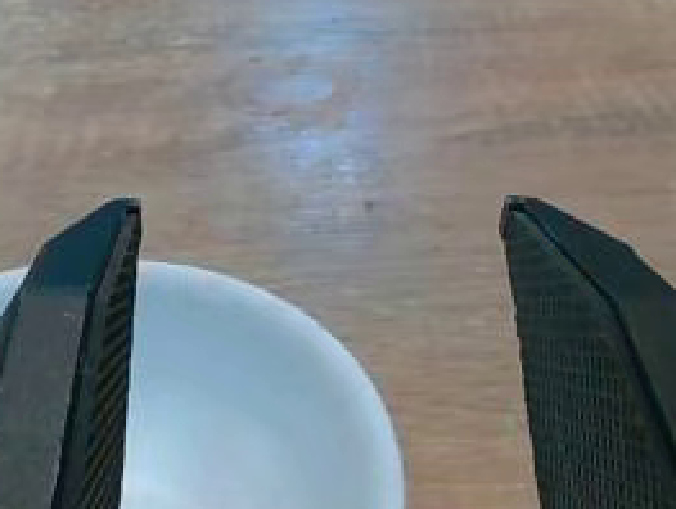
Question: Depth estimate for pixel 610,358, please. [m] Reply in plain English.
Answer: In this image, the depth of pixel 610,358 is roughly 0.088 m.

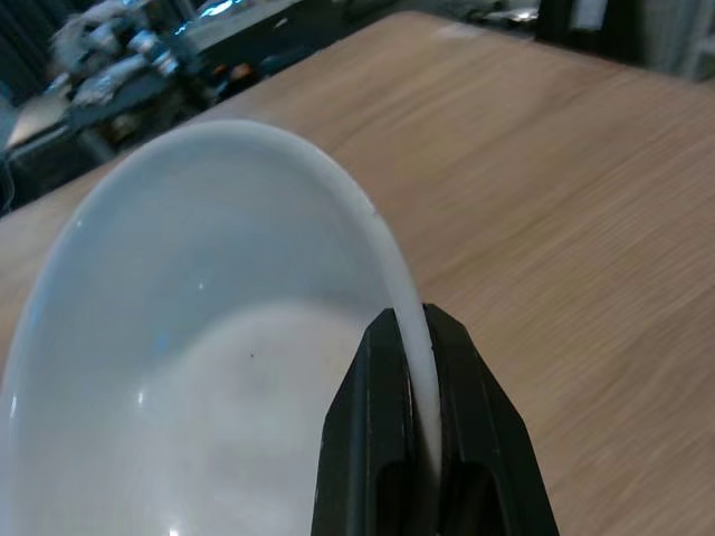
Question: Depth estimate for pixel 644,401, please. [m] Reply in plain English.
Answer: In this image, the depth of pixel 644,401 is roughly 0.165 m.

